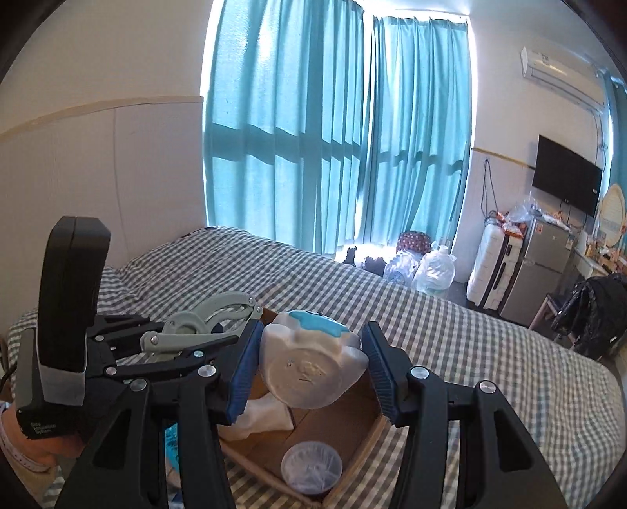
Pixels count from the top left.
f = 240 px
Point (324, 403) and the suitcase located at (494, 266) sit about 173 centimeters from each other.
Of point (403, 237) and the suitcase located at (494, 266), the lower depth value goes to the suitcase located at (494, 266).
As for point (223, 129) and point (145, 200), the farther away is point (223, 129).
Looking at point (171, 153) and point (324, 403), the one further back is point (171, 153).
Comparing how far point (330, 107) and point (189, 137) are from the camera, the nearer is point (189, 137).
